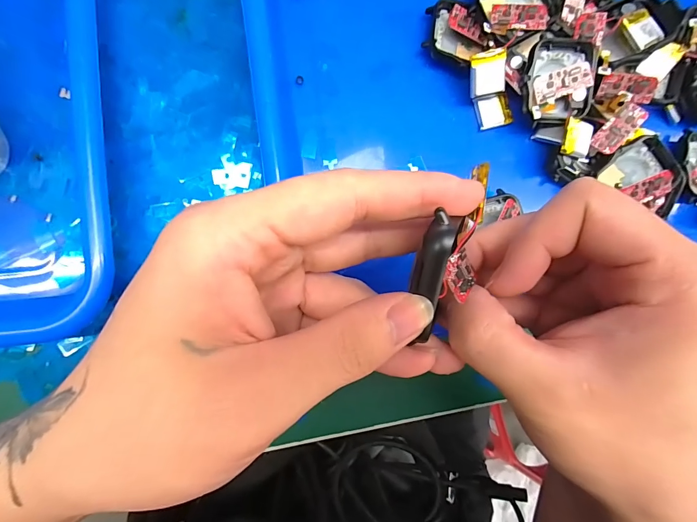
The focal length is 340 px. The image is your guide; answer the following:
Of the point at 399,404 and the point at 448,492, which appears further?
the point at 448,492

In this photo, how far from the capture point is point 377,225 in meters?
0.124

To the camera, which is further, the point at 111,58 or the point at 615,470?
the point at 111,58

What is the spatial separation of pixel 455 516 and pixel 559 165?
352 millimetres

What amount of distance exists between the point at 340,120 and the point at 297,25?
2.27 inches

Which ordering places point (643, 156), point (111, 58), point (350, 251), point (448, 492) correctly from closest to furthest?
1. point (350, 251)
2. point (111, 58)
3. point (643, 156)
4. point (448, 492)

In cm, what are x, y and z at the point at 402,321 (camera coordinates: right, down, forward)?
(1.6, 1.8, 10.4)

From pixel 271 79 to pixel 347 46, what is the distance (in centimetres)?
6.1

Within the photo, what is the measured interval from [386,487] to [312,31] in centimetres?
39.4

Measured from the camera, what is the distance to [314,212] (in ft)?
0.312

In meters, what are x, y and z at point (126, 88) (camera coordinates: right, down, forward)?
(-0.119, -0.093, 0.185)

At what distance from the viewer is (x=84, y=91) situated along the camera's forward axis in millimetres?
160

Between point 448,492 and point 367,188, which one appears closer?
point 367,188

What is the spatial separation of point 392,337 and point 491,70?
0.556 ft

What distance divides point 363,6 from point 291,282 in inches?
7.18

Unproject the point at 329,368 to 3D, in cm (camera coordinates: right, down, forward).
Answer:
(-0.5, 2.9, 9.3)

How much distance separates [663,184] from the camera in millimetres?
201

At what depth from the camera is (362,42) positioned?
20.5 centimetres

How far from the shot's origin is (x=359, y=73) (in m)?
0.204

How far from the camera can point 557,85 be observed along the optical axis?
19.6 centimetres

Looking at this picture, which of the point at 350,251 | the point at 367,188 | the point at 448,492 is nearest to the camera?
the point at 367,188

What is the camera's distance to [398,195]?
101 millimetres

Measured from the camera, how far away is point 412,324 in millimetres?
104
